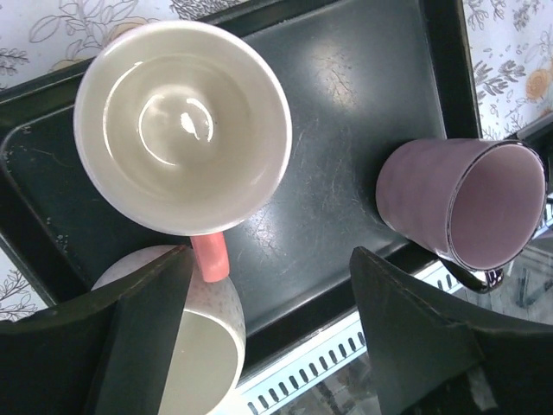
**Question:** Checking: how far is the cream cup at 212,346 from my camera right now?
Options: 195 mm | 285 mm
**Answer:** 195 mm

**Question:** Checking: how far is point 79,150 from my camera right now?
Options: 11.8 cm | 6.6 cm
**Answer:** 11.8 cm

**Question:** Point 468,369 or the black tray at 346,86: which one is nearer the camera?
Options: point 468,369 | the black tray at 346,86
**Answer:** point 468,369

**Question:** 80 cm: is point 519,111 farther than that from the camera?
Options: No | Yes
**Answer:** No

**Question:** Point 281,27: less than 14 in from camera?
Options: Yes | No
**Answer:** Yes

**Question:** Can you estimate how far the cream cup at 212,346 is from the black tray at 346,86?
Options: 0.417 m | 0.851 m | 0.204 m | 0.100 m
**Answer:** 0.204 m

